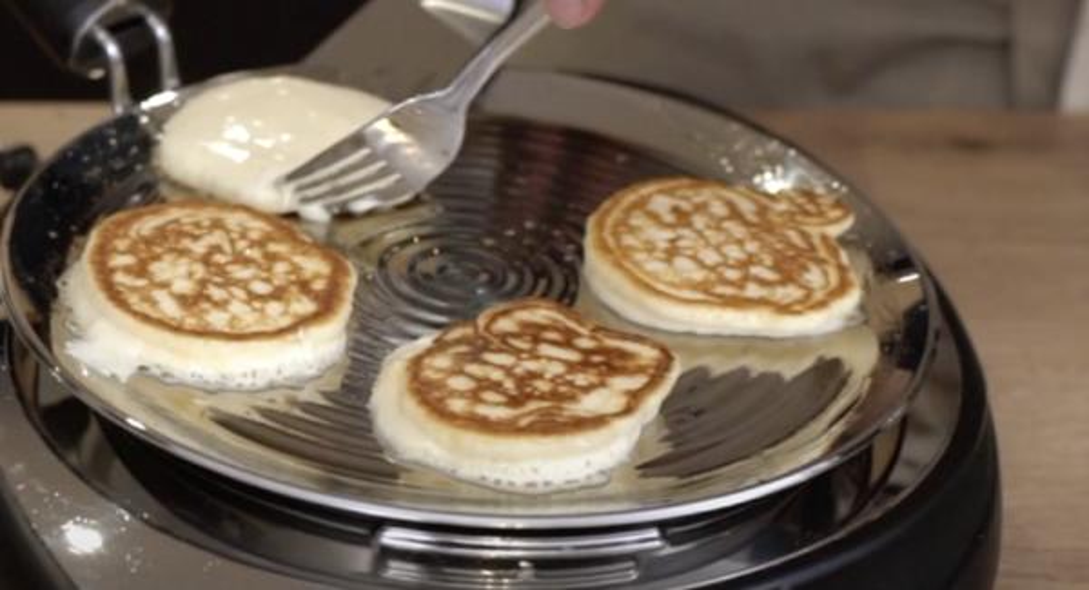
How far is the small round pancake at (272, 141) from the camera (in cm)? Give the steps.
Edges: (155, 160), (390, 102)
Physical size ≈ 8.3 cm
Size in pixels = sqrt((390 - 155)^2 + (160 - 102)^2) = 242 px
Focal length ≈ 2770 px
Distance = focal length * physical size / size in pixels = 2770 * 8.3 / 242 = 95.0 cm
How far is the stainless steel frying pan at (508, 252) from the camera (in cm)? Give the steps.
Edges: (5, 299), (935, 299)
Physical size ≈ 29.3 cm
Size in pixels = 935 - 5 = 930 px
Distance = focal length * physical size / size in pixels = 2770 * 29.3 / 930 = 87.3 cm
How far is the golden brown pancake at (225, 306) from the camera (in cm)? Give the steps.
Edges: (61, 279), (353, 310)
Physical size ≈ 9.0 cm
Size in pixels = sqrt((353 - 61)^2 + (310 - 279)^2) = 294 px
Distance = focal length * physical size / size in pixels = 2770 * 9.0 / 294 = 84.8 cm
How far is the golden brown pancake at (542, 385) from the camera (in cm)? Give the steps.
Edges: (369, 394), (668, 394)
Physical size ≈ 8.8 cm
Size in pixels = 668 - 369 = 299 px
Distance = focal length * physical size / size in pixels = 2770 * 8.8 / 299 = 81.5 cm
